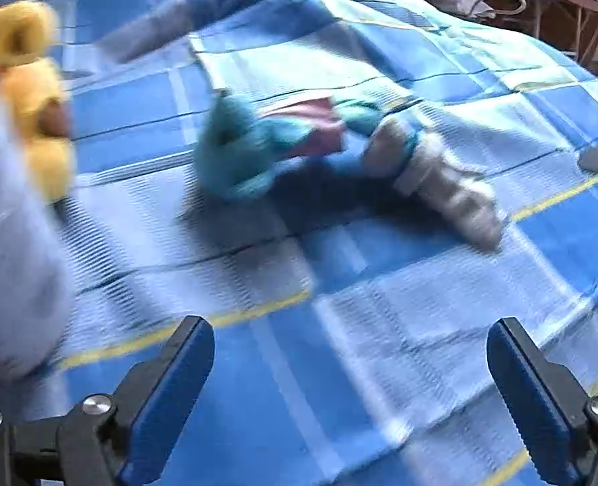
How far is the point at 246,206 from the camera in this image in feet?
0.956

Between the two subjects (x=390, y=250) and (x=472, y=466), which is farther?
(x=390, y=250)

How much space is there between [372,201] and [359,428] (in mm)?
169

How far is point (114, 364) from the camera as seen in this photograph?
0.699ft

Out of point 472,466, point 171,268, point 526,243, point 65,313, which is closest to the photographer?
point 472,466

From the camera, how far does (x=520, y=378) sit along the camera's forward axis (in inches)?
3.51

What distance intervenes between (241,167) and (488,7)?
1061mm

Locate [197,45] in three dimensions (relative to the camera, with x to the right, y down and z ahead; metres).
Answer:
(-0.124, -0.224, 0.426)

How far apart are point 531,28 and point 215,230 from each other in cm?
174.3

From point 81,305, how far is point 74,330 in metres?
0.017

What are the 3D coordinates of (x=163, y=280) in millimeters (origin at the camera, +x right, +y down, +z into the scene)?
(-85, 25, 249)

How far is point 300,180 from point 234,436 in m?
0.191

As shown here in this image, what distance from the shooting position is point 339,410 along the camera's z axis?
20.9 cm

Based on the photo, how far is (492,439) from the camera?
7.72 inches

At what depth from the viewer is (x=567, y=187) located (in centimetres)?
33.4

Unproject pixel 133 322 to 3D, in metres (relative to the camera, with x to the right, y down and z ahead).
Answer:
(-0.100, 0.049, 0.230)

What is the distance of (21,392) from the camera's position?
0.631ft

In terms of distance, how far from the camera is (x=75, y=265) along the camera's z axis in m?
0.248

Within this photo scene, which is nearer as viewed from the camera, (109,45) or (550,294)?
(550,294)

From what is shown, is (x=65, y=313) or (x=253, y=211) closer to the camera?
(x=65, y=313)

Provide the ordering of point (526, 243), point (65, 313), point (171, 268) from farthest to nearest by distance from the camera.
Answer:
point (526, 243) → point (171, 268) → point (65, 313)

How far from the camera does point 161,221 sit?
0.276m

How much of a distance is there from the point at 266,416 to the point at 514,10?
3.741 feet
